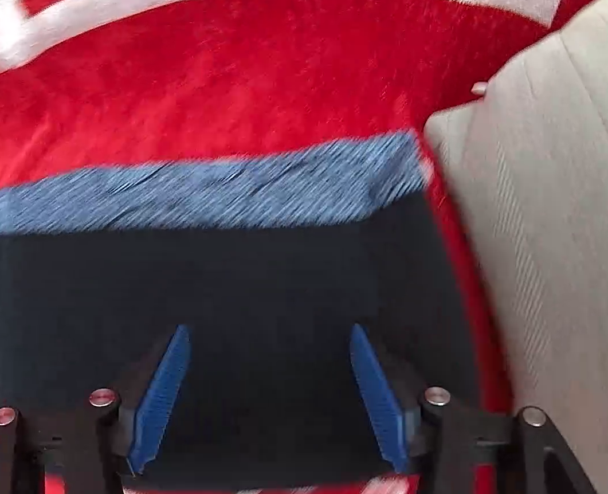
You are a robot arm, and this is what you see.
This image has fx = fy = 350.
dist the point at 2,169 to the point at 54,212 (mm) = 75
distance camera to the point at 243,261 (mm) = 164
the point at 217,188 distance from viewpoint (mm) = 174
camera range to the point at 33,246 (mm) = 158
